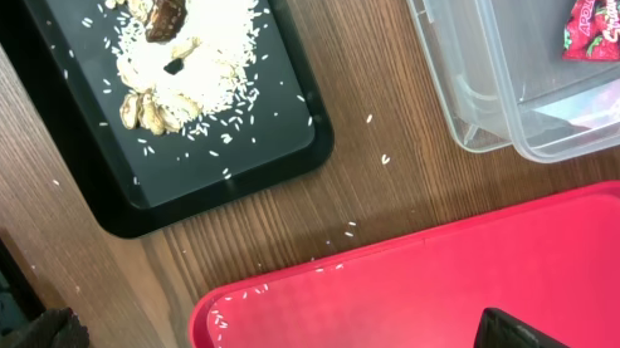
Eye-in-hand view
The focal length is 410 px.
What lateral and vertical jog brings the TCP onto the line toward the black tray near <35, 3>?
18.2 centimeters to the left and 6.2 centimeters up.
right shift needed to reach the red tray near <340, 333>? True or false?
true
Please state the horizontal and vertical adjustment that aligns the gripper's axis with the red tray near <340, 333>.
Move 5.4 centimeters to the right and 21.5 centimeters down.
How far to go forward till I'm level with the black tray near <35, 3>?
25.7 centimeters.
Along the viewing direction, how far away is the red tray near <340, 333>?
Somewhere near 37.4 centimeters.
